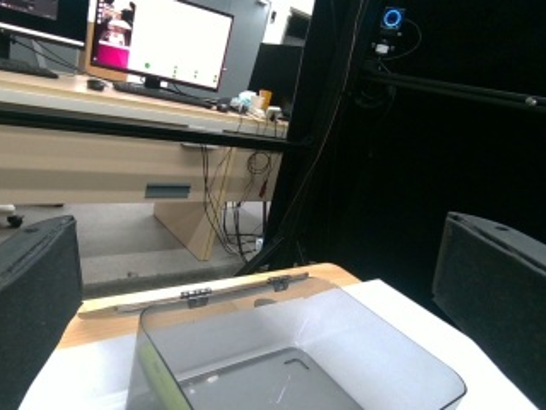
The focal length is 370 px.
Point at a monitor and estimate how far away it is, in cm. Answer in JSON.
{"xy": [159, 38], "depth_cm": 165.1}
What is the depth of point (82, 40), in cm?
150.2
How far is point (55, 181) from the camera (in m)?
1.361
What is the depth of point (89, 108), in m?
1.263
